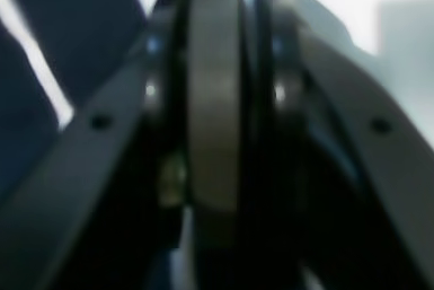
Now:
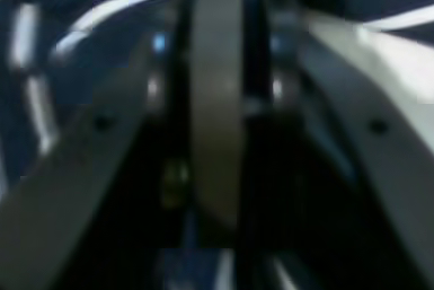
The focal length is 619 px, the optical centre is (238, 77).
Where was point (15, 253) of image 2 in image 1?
on the gripper
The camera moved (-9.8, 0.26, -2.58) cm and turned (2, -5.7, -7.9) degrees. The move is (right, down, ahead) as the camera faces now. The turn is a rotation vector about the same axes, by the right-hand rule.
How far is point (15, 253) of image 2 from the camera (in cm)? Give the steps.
Match in image 1: it moves with the camera, so can't triangulate
Depth by eye ≈ 6.4 cm
